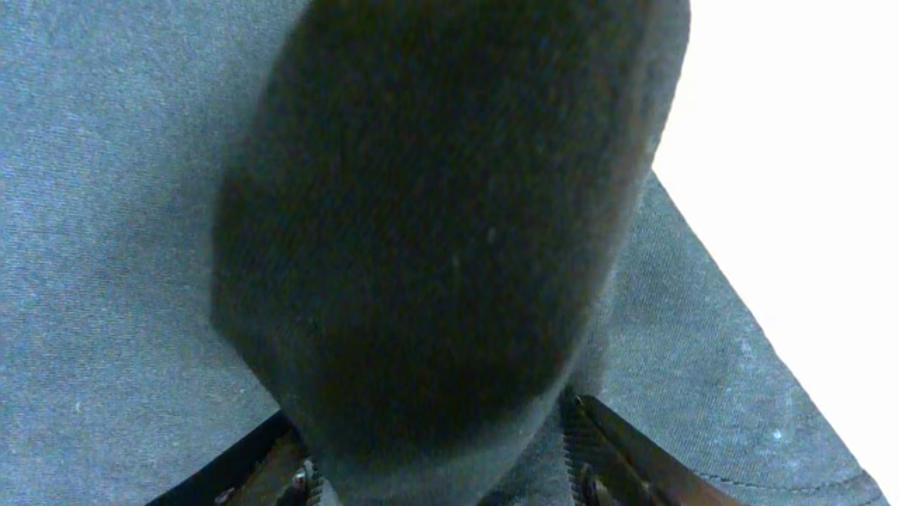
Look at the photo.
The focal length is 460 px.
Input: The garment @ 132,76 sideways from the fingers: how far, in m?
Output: 0.062 metres to the left, more or less.
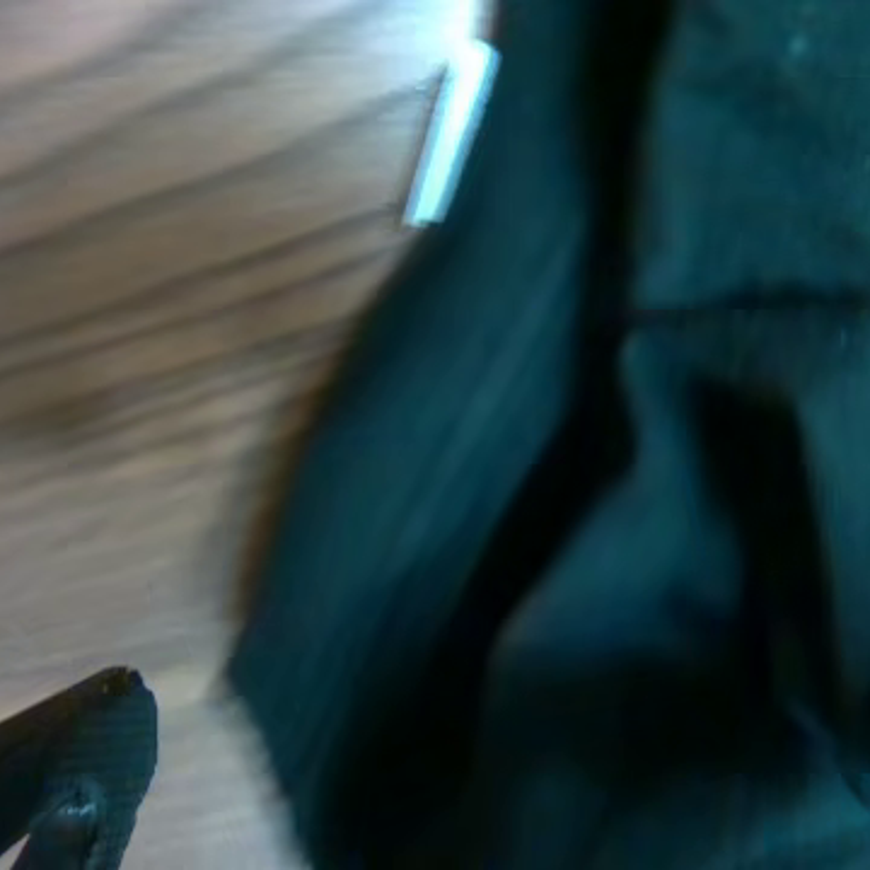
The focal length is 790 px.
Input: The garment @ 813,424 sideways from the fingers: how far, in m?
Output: 0.039 metres to the right, more or less.
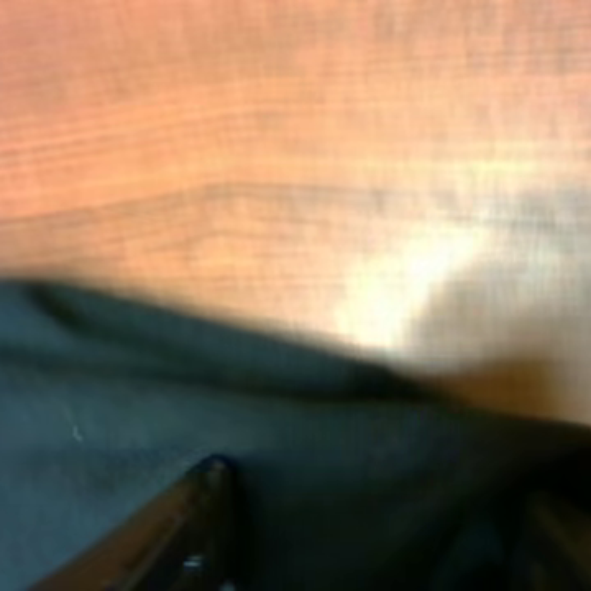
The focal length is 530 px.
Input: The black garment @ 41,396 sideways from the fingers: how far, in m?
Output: 0.088 metres to the left, more or less.
